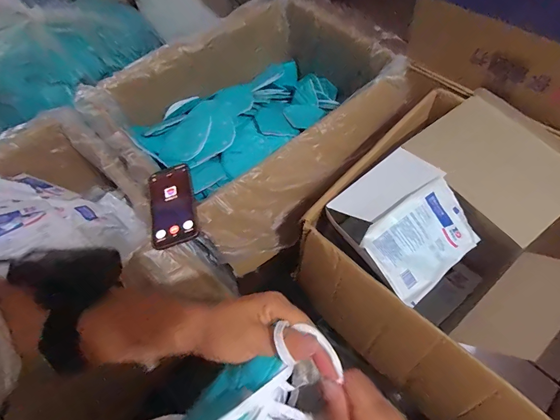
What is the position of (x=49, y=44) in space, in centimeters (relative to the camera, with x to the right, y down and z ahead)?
(-76.6, -55.2, 117.3)

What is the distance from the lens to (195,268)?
58.2cm

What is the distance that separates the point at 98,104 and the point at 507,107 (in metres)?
0.834

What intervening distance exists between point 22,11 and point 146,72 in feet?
2.376

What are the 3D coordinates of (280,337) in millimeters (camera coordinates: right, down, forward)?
(1, 97, 253)

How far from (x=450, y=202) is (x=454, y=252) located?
0.278ft

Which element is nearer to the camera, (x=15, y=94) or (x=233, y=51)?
(x=233, y=51)

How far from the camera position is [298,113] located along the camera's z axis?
0.872 metres

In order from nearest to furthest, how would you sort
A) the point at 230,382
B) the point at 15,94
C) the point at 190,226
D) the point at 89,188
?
the point at 230,382 → the point at 190,226 → the point at 89,188 → the point at 15,94

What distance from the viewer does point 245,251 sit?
0.638 meters

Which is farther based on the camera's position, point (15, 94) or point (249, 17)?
point (15, 94)

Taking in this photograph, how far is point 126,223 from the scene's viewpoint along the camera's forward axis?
71.4 centimetres

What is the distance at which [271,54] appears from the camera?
1021mm

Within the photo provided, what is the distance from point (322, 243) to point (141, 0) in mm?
1851

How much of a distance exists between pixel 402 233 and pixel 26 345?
0.450m

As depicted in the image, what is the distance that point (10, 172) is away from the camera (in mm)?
754

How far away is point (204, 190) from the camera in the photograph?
0.680 m

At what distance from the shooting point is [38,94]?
1.272m

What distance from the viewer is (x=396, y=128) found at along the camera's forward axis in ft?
2.032

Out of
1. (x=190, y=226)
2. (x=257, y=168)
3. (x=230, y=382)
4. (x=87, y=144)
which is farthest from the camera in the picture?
(x=87, y=144)

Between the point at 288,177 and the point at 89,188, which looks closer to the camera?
the point at 288,177

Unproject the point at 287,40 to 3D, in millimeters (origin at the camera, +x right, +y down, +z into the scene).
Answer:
(25, -513, 1006)

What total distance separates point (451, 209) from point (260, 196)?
13.17 inches
